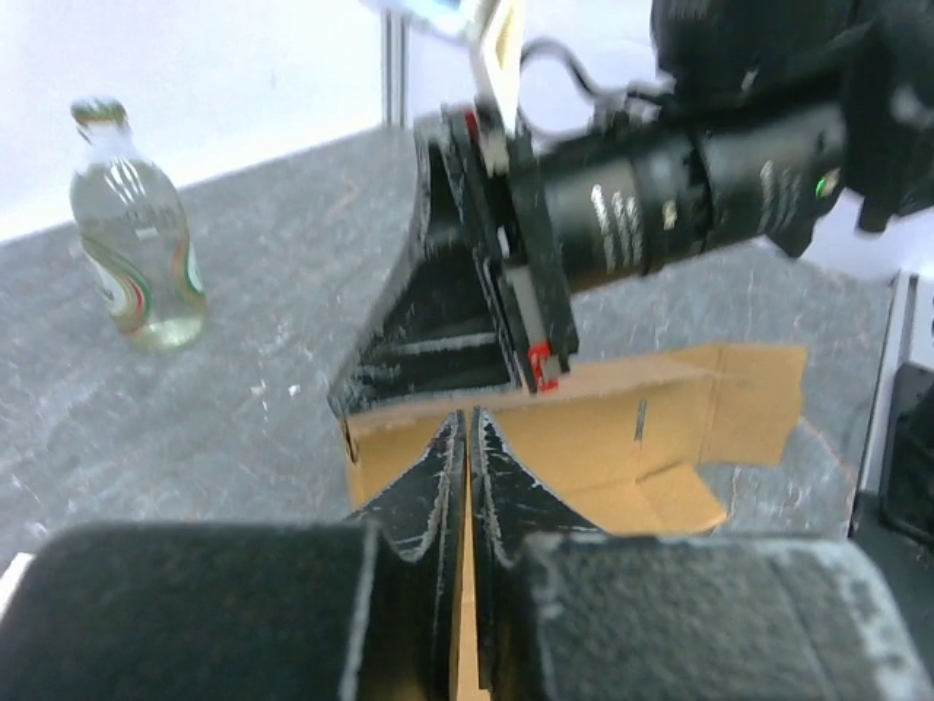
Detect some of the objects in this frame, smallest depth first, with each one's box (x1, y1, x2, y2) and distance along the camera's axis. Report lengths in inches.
- open cardboard box: [343, 345, 806, 700]; 13.4 in
- clear glass bottle: [70, 99, 206, 350]; 14.1 in

